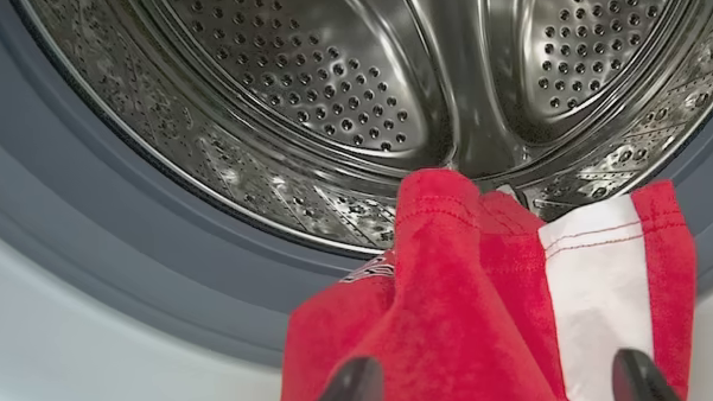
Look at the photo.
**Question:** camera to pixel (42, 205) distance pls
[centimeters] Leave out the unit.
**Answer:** 21

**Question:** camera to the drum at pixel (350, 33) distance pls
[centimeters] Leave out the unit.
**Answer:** 54

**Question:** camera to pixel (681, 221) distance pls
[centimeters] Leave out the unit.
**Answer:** 18

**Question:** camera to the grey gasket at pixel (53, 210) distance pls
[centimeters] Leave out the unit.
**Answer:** 21

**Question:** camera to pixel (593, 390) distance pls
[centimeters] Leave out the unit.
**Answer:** 19

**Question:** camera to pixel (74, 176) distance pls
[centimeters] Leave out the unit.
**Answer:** 23

